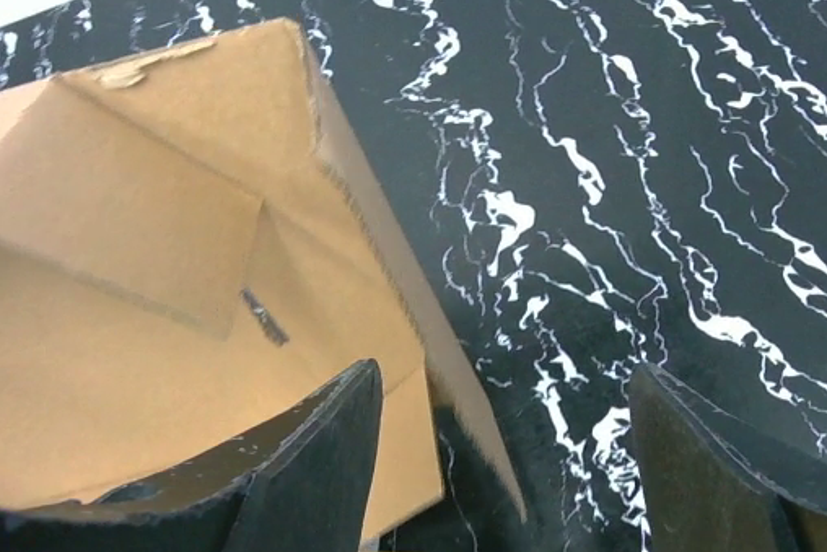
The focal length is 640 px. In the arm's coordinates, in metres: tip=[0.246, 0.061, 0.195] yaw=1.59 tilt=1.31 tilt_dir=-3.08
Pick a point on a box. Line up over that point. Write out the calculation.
Box: at (170, 212)
Going straight down, the gripper lands at: (574, 493)
Offset right in the image ≈ -0.083 m
Offset up in the image ≈ 0.044 m
Image right, in the arm's axes = (cos(yaw), sin(yaw)) = (cos(1.59), sin(1.59)) = (-0.019, 1.000)
Image up, in the arm's axes = (-sin(yaw), cos(yaw)) = (-1.000, -0.019)
Move = offset right * image right + offset up * image up = -0.083 * (-0.019, 1.000) + 0.044 * (-1.000, -0.019) = (-0.042, -0.084) m
New position = tip + move = (0.246, 0.061) + (-0.042, -0.084) = (0.204, -0.023) m
Length of the move = sqrt((-0.042)^2 + (-0.084)^2) = 0.094 m
Lined up before the move (within 0.02 m)? 0.094 >= 0.02, so no
